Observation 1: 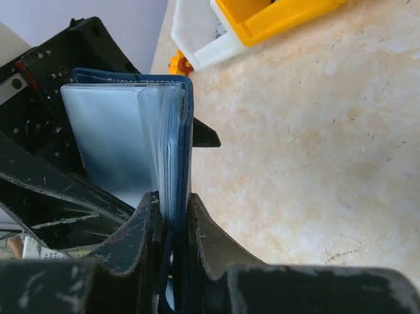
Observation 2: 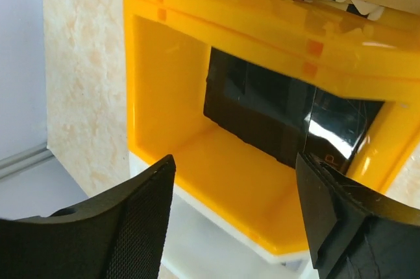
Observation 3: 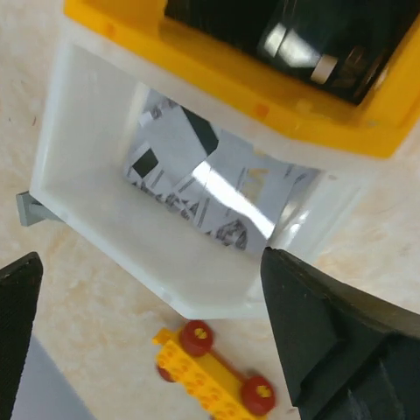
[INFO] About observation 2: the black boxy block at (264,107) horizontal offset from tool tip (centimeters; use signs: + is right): +2.0
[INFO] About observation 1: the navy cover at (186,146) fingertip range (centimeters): 4.3
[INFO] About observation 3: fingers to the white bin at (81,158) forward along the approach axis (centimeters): 12.0
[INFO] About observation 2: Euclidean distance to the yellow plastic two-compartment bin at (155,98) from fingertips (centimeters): 9.5
